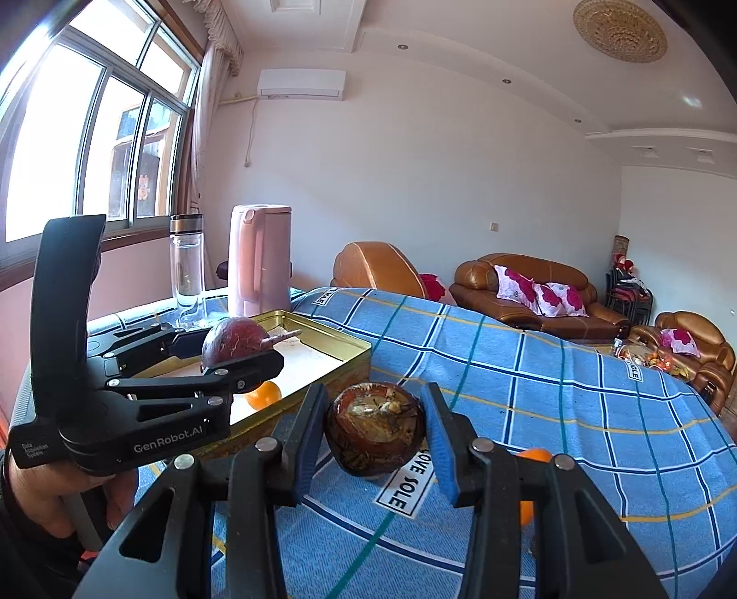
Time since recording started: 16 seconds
Query: Need depth of the spot at (339, 153) from the camera.
Result: Estimated at 2.25 meters.
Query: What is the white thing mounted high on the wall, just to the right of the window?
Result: It is a wall-mounted air conditioner.
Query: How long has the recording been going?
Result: 16 seconds
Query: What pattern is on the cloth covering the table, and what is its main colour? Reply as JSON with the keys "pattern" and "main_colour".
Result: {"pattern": "checked", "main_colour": "blue"}
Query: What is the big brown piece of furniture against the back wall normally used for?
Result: It is a sofa, normally used for sitting and relaxing.
